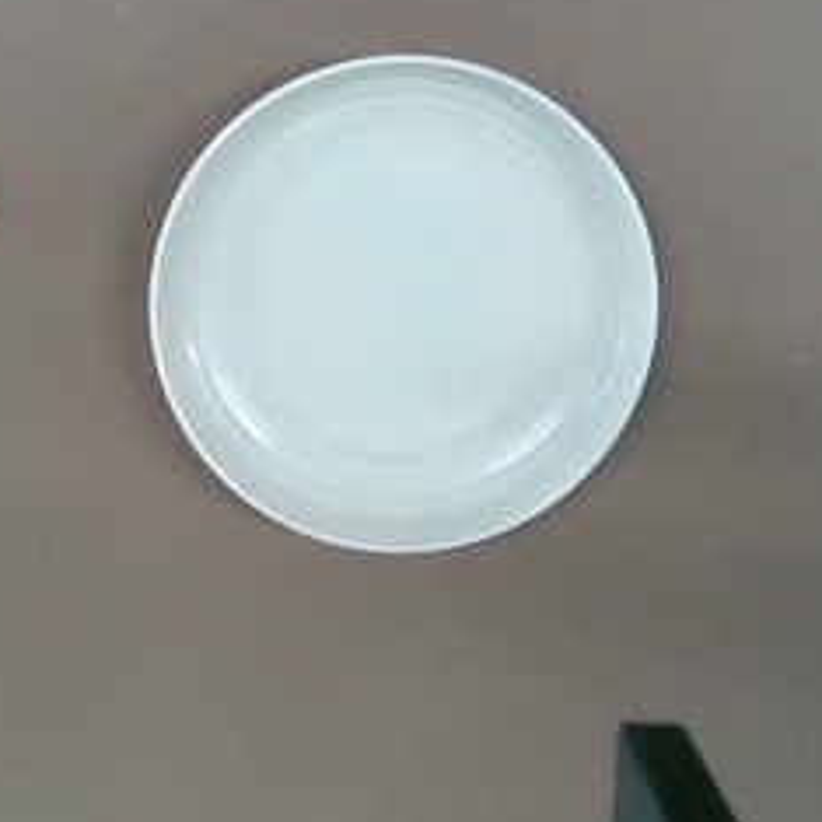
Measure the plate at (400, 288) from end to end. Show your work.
True size: about 19.7 cm
Edge pixels: (152, 304), (655, 304)
Apparent size = 655 - 152 = 503 px
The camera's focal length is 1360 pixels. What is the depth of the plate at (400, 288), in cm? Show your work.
Depth = focal length * true size / apparent size = 1360 * 19.7 / 503 = 53.3 cm
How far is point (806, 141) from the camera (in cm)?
53.9
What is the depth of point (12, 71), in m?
0.540
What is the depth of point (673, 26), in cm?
53.3
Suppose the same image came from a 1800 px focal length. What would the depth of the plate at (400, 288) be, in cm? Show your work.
Depth = focal length * true size / apparent size = 1800 * 19.7 / 503 = 70.5 cm
